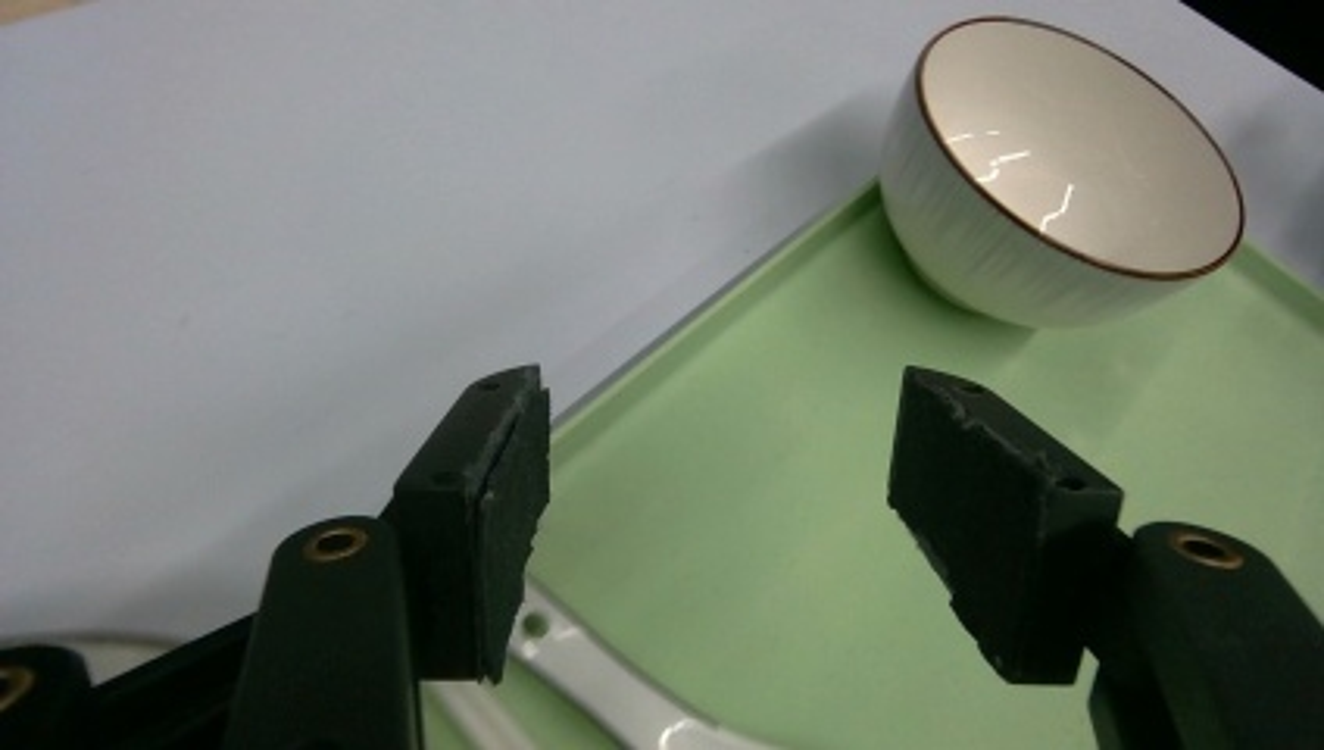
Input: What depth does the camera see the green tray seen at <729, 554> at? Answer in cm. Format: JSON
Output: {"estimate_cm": 19.8}
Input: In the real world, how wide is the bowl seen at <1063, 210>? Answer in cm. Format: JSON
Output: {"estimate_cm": 11.4}
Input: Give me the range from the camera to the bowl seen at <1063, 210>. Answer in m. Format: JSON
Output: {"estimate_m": 0.255}
